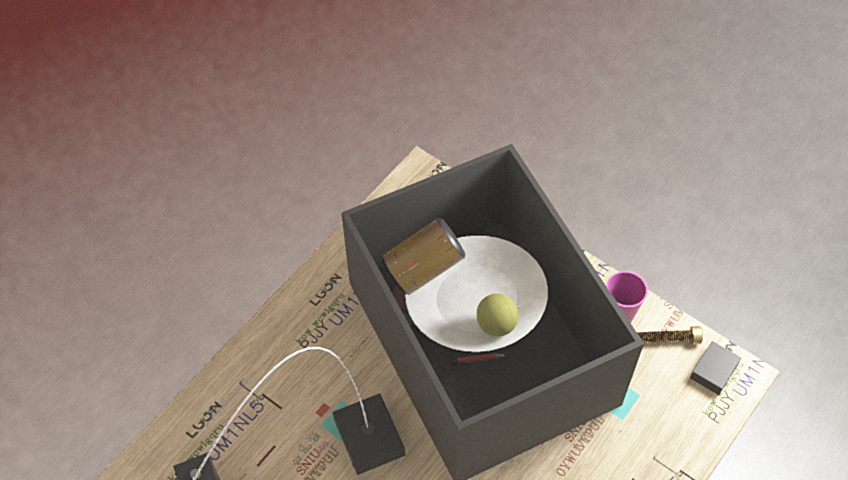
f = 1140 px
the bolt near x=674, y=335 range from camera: 1.86 meters.
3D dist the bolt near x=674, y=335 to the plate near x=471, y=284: 0.35 meters.
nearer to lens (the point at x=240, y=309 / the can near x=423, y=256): The can near x=423, y=256.
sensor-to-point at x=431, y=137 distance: 2.88 meters.
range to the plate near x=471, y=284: 1.79 meters.
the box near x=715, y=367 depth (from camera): 1.83 meters.
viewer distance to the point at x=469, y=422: 1.57 meters.
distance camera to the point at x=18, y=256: 2.70 meters.
